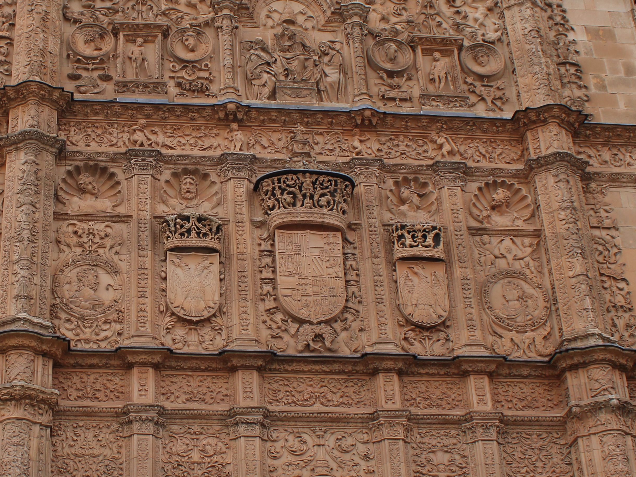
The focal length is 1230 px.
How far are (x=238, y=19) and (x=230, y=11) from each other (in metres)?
0.17

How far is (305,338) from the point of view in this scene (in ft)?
43.7

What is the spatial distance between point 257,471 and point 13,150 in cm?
448

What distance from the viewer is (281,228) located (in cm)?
1386

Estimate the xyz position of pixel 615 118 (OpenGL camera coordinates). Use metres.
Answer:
(3.67, 1.49, -15.96)

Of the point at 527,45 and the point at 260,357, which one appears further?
the point at 527,45

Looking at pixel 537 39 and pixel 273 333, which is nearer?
pixel 273 333

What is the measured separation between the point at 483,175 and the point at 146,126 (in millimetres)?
4051

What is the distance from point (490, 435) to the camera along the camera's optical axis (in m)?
13.2

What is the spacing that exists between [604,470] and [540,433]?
2.66 ft

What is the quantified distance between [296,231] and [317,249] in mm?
307

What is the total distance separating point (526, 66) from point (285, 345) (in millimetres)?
4967

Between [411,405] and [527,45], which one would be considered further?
[527,45]

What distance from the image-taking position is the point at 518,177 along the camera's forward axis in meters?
15.1

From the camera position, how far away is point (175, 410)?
12.6 m

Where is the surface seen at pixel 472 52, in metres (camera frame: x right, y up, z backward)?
(1.93, 2.36, -16.00)

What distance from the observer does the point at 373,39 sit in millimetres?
15799

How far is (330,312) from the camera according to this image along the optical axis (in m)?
13.5

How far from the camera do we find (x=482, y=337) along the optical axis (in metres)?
13.8

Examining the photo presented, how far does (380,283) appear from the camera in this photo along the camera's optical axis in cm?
1382

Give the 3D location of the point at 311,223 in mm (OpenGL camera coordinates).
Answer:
(-83, 163, -13867)
